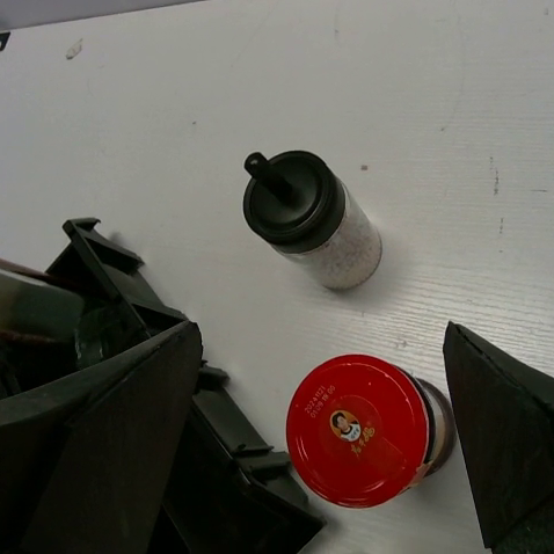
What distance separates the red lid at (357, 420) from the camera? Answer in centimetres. 20.1
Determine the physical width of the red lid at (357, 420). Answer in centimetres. 6.5
